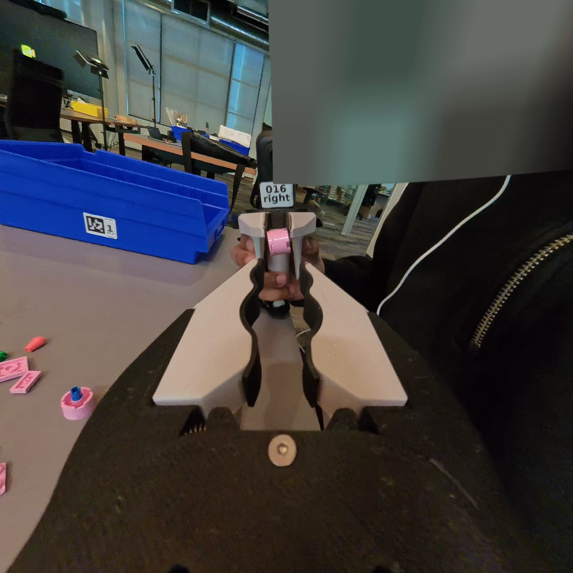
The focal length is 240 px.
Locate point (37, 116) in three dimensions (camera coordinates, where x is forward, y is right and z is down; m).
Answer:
(1.570, -1.629, -1.110)

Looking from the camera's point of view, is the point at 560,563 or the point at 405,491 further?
the point at 560,563

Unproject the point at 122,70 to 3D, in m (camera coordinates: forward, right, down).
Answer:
(4.852, -3.304, -4.352)

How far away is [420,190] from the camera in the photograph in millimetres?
265

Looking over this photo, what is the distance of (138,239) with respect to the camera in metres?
0.352

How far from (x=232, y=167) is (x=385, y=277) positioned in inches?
56.88

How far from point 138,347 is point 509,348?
10.90 inches

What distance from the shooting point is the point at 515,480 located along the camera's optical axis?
0.114 m

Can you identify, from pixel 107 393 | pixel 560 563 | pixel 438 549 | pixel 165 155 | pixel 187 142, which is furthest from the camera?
pixel 165 155

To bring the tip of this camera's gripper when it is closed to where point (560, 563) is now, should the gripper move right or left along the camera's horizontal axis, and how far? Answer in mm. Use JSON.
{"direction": "right", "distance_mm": 108}

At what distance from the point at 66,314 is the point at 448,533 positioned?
0.998 ft

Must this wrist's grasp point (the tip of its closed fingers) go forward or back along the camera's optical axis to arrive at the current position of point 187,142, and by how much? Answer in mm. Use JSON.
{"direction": "forward", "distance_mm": 1232}

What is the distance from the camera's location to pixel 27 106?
1475 mm

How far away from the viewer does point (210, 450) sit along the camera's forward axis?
0.050 m

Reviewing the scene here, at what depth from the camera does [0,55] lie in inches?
136.54

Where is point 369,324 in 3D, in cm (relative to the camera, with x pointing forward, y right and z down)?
(8.8, 3.0, 1.4)

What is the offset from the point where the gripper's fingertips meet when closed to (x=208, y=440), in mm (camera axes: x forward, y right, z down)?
(-101, -17, 47)

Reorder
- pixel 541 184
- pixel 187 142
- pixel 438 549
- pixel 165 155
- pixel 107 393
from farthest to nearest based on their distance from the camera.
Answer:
pixel 165 155 > pixel 187 142 > pixel 541 184 > pixel 107 393 > pixel 438 549

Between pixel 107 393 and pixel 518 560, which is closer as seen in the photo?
pixel 518 560

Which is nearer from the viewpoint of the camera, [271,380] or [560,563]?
[560,563]

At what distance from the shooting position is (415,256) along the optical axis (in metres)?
0.232

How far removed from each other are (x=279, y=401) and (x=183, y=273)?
0.764 feet

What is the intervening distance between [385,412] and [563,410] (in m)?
0.112

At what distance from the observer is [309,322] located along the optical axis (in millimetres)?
112

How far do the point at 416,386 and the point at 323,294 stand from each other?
0.161ft

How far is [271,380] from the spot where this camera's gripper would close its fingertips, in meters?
0.127

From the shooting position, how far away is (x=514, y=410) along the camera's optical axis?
0.126 meters
